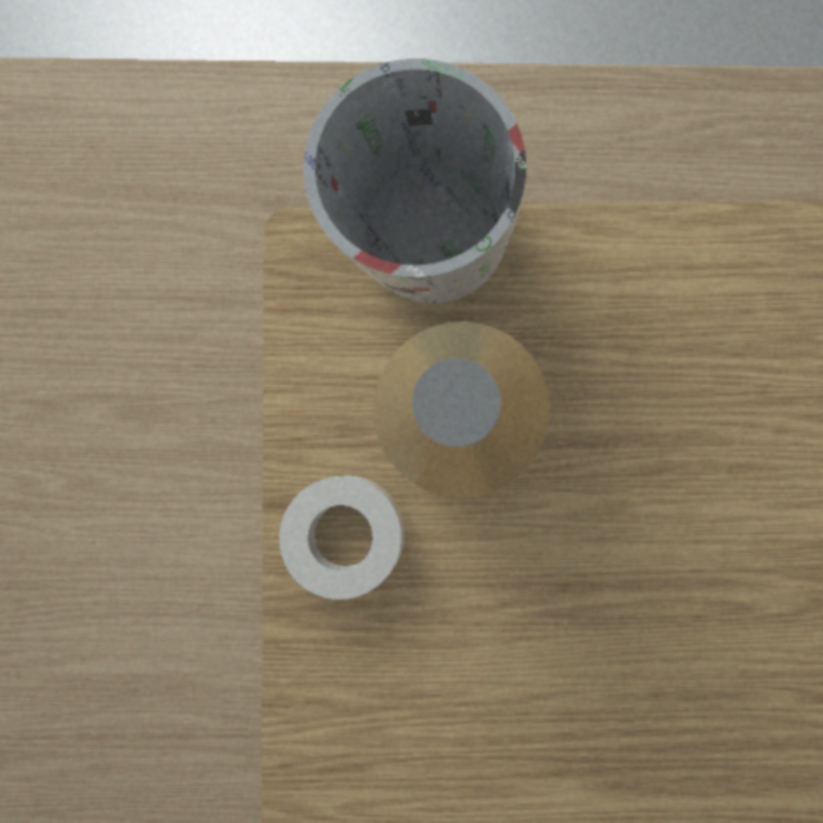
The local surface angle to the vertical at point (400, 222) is 90°.
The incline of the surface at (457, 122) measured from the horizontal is 87°.
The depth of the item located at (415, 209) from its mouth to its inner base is 4 in.
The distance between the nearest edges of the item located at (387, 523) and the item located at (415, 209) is 4 in.
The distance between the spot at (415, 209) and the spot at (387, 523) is 6 in.
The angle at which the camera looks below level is 85°.
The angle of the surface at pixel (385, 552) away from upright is 90°.
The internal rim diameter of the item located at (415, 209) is 3 in.
